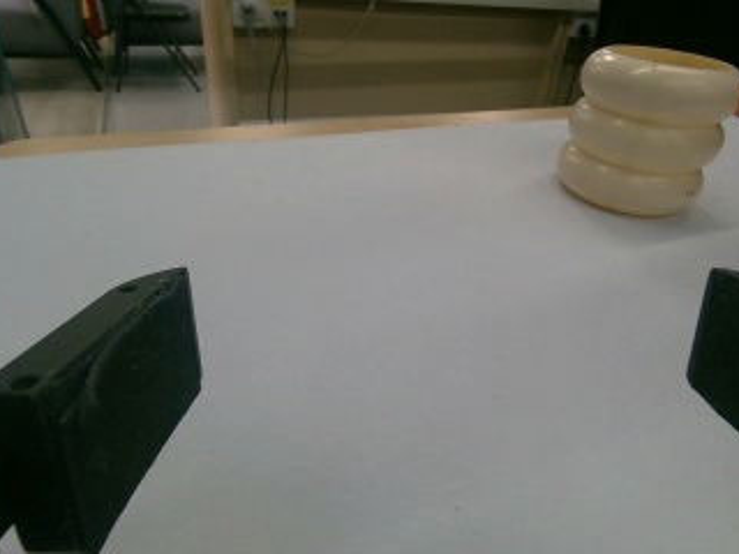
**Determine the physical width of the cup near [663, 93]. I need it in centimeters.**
~9.7 cm

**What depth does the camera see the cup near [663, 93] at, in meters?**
~0.307 m

